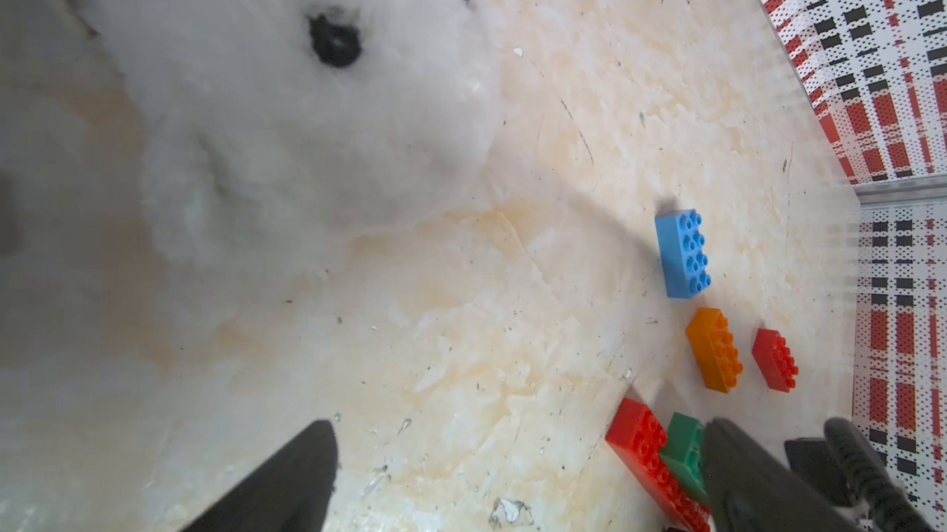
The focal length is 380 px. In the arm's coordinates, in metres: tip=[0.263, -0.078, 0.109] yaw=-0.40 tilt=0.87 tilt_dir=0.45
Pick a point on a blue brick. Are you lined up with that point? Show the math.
Blue brick: pixel (675, 225)
Where the gripper would land if lowered vertically: (384, 372)
Offset right in the image ≈ 0.216 m
Offset up in the image ≈ 0.079 m
Image right, in the arm's axes = (cos(yaw), sin(yaw)) = (cos(-0.40), sin(-0.40)) = (0.921, -0.389)
Image up, in the arm's axes = (-sin(yaw), cos(yaw)) = (0.389, 0.921)
Move = offset right × image right + offset up × image up = 0.216 × (0.921, -0.389) + 0.079 × (0.389, 0.921) = (0.230, -0.011) m
Goal = tip + move = (0.263, -0.078) + (0.230, -0.011) = (0.493, -0.089) m
Length of the move = √(0.230² + (-0.011)²) = 0.230 m
Lined up (within 0.02 m)? 0.230 ≥ 0.02, so no
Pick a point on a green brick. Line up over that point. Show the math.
Green brick: pixel (678, 453)
Where the gripper would land if lowered vertically: (384, 372)
Offset right in the image ≈ 0.195 m
Offset up in the image ≈ -0.072 m
Image right, in the arm's axes = (cos(yaw), sin(yaw)) = (cos(-0.40), sin(-0.40)) = (0.921, -0.389)
Image up, in the arm's axes = (-sin(yaw), cos(yaw)) = (0.389, 0.921)
Move = offset right × image right + offset up × image up = 0.195 × (0.921, -0.389) + (-0.072) × (0.389, 0.921) = (0.152, -0.142) m
Goal = tip + move = (0.263, -0.078) + (0.152, -0.142) = (0.415, -0.220) m
Length of the move = √(0.152² + (-0.142)²) = 0.208 m
Lined up before the move (within 0.02 m)? 0.208 ≥ 0.02, so no
